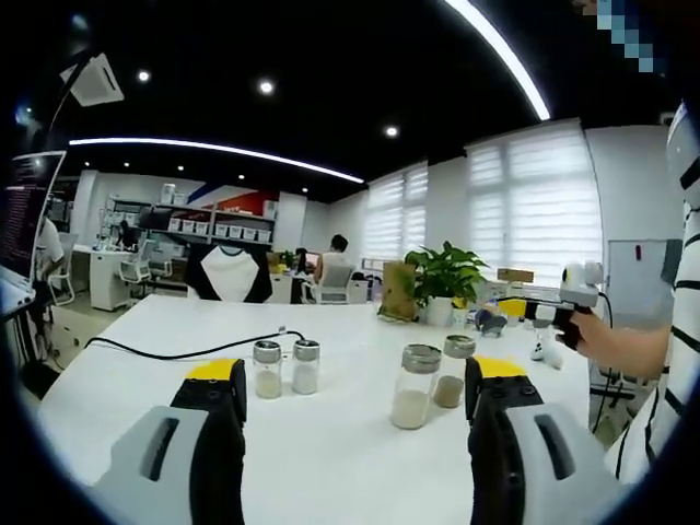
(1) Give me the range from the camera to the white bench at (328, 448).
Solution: 0.7 ft
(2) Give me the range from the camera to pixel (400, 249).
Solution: 12.1 ft
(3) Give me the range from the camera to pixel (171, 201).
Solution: 11.8 ft
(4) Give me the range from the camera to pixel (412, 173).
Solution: 11.7 ft
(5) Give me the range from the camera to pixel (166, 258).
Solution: 9.7 ft
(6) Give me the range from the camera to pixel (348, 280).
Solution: 9.5 ft
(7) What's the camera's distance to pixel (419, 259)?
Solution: 3.2 ft
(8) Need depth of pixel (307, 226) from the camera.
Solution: 18.3 ft
